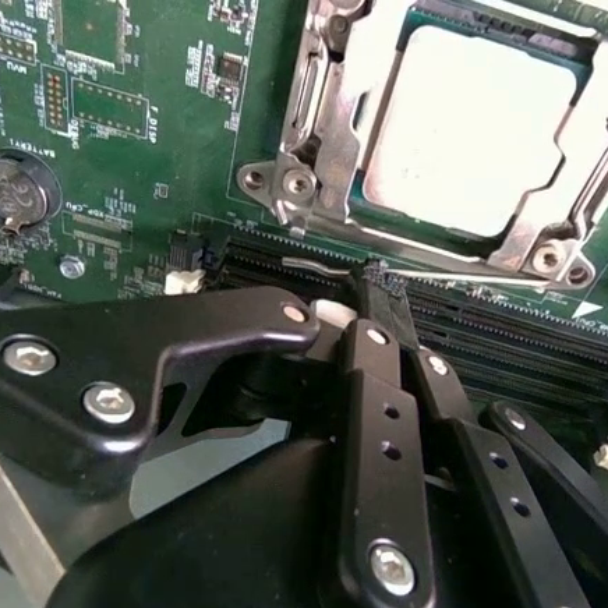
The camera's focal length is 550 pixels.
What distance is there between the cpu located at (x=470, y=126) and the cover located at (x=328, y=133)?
Straight line: 33 millimetres.
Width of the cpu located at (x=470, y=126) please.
Looks like 43 millimetres.
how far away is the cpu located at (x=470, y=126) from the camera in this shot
127 millimetres or so.
